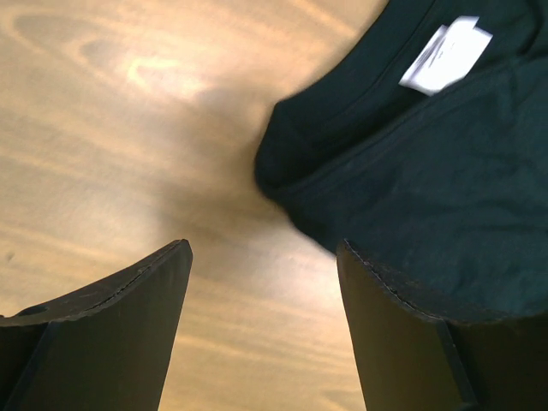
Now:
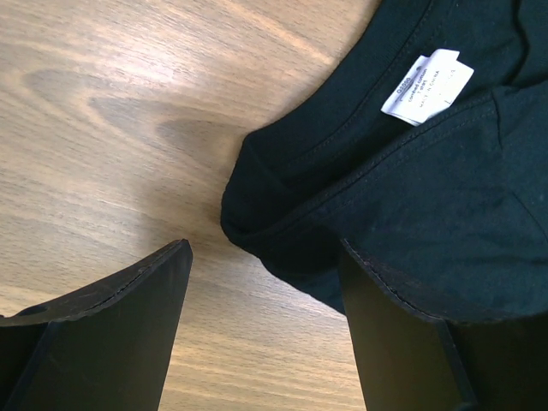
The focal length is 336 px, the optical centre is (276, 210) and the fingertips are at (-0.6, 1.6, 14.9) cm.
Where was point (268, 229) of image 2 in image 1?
[297, 185]
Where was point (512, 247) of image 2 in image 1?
[525, 216]
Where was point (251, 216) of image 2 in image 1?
[281, 174]
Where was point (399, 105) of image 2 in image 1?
[417, 75]
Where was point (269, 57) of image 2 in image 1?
[297, 31]
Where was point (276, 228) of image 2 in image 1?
[304, 184]
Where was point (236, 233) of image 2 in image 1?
[267, 187]
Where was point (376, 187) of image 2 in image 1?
[397, 150]
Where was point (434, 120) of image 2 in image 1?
[451, 88]
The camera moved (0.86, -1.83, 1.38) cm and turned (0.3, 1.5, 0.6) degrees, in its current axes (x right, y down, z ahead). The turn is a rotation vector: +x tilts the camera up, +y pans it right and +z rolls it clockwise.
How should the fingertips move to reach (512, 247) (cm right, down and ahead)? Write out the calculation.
Same point in image 1: (525, 216)
Lens distortion: small
With the camera's turn undone = (525, 216) rotated by (-0.3, -1.5, -0.6) degrees = (512, 215)
Disparity in y = 215 - 247 = -32 px
Pixels from centre = 215 - 210 = 5 px
Depth = (focal length × move down - pixels from centre × move ahead) / disparity = (336 × (-1.83) - 5 × 1.38) / (-32) = (-614.88 - 6.9) / (-32) = -621.78 / (-32) = 19.4 cm
Right of the camera ≈ 13.8 cm
Down from the camera ≈ 2.2 cm
Offset = (right, down, depth) - fingertips = (13.8, 2.2, 19.4) - (-0.6, 1.6, 14.9) = (14.4, 0.6, 4.5) cm
Is that point where the fingertips would close? no
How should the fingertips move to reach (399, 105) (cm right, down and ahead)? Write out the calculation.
Same point in image 1: (417, 75)
Lens distortion: small
With the camera's turn undone = (417, 75) rotated by (-0.3, -1.5, -0.6) degrees = (405, 77)
Disparity in y = 77 - 105 = -28 px
Pixels from centre = 77 - 210 = -133 px
Depth = (focal length × move down - pixels from centre × move ahead) / disparity = (336 × (-1.83) - (-133) × 1.38) / (-28) = (-614.88 - (-183.54)) / (-28) = -431.34 / (-28) = 15.4 cm
Right of the camera = (x - centre x) × depth / focal length = (399 - 276) × 15.4 / 336 = 5.6 cm
Down from the camera = (y - centre y) × depth / focal length = (105 - 210) × 15.4 / 336 = -4.8 cm
Offset = (right, down, depth) - fingertips = (5.6, -4.8, 15.4) - (-0.6, 1.6, 14.9) = (6.2, -6.4, 0.5) cm
Is that point where the fingertips would close? no
